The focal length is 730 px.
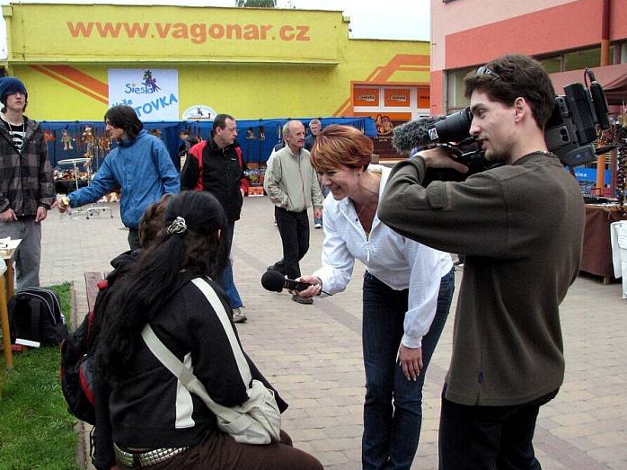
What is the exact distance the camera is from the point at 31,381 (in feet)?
16.9

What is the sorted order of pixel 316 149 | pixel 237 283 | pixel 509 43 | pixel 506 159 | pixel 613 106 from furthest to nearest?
1. pixel 509 43
2. pixel 613 106
3. pixel 237 283
4. pixel 316 149
5. pixel 506 159

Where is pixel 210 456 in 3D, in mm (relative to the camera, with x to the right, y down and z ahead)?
(-374, 807, 2622)

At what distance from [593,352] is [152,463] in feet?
14.6

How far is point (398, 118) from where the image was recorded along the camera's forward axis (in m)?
27.2

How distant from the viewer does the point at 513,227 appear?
6.72 feet

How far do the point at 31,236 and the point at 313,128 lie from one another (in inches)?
291

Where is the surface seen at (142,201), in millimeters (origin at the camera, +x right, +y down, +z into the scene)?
(-1456, -283, 6167)

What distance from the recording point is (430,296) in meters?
3.06

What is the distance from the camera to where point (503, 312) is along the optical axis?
7.07 ft

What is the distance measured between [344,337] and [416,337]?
3503mm

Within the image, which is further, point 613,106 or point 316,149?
point 613,106

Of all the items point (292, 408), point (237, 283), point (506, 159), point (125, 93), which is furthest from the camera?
point (125, 93)

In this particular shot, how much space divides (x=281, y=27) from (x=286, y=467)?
938 inches

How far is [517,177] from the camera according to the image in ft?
6.69

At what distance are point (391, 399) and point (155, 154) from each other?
3.57 m

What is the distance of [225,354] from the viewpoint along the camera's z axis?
2547 millimetres

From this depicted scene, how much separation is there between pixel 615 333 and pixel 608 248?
2.10 metres

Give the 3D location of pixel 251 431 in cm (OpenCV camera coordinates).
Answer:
(-23, 73, 269)

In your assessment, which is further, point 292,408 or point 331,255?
point 292,408

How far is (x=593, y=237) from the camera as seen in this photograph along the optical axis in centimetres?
855

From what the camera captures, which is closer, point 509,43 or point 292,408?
point 292,408

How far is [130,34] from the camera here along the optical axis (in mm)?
23839
